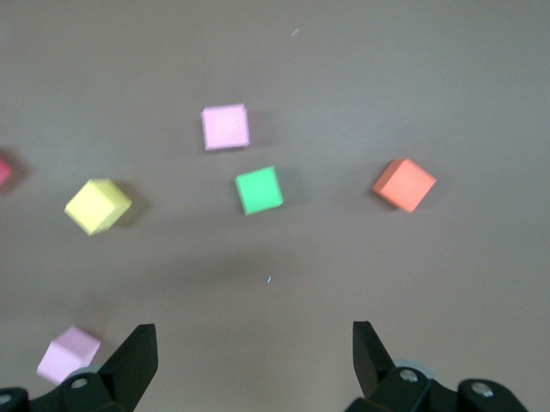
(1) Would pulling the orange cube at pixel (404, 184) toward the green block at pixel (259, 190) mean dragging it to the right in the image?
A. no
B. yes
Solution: A.
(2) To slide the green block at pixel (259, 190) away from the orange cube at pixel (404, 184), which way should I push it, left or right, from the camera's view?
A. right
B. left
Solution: B.
